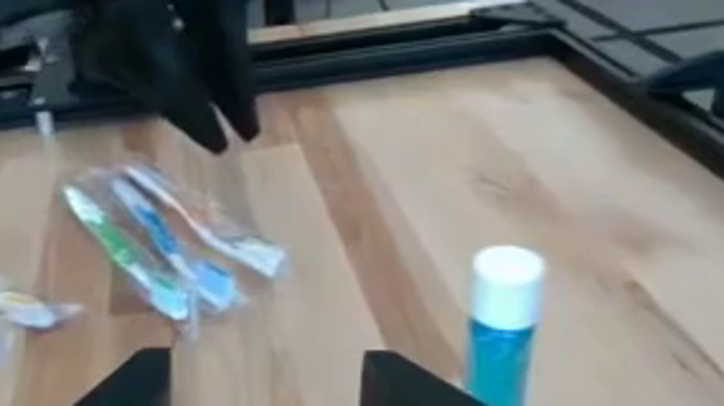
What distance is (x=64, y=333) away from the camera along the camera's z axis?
1.312 feet

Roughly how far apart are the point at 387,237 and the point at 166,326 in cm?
14.1

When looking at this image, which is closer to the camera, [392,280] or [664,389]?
[664,389]

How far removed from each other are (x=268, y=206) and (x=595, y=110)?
0.25m

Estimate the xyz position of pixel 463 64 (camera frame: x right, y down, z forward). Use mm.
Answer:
(79, -113, 718)

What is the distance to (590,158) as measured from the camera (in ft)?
1.84

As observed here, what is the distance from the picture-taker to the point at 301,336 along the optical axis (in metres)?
0.40

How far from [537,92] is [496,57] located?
0.07m

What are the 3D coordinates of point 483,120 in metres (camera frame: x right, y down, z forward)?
(0.082, -0.058, 0.621)

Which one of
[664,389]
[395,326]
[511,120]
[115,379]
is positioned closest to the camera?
[115,379]

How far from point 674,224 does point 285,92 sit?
0.32m

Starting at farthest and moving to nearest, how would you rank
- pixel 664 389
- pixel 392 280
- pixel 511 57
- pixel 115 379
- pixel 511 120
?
pixel 511 57 > pixel 511 120 > pixel 392 280 > pixel 664 389 > pixel 115 379

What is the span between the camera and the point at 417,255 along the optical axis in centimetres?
46.4

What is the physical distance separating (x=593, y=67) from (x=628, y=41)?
2.66 m

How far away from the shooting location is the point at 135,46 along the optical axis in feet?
1.17

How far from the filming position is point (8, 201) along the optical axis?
1.733 feet

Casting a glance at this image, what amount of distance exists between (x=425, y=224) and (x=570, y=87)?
9.15 inches

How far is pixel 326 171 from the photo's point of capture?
0.56 meters

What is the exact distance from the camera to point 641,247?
467 millimetres

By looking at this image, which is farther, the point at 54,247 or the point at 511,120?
the point at 511,120

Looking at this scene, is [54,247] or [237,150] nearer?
[54,247]

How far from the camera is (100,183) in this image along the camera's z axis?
0.55m

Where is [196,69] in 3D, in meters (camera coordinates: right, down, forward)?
(-0.075, -0.060, 0.367)
